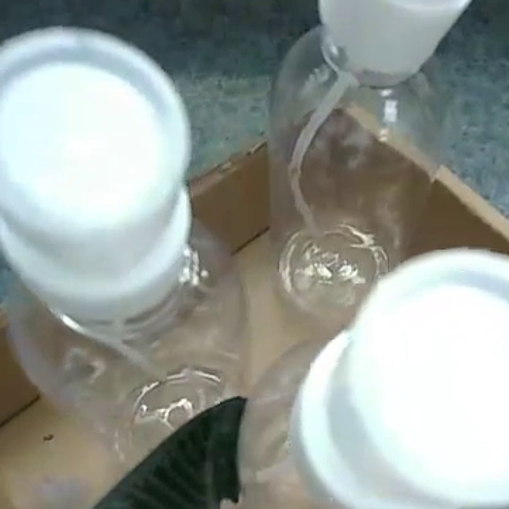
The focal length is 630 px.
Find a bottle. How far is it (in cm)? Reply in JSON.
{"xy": [356, 100], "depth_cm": 12.3}
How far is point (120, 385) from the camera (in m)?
0.104
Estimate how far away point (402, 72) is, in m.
0.116
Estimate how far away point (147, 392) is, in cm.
11.0
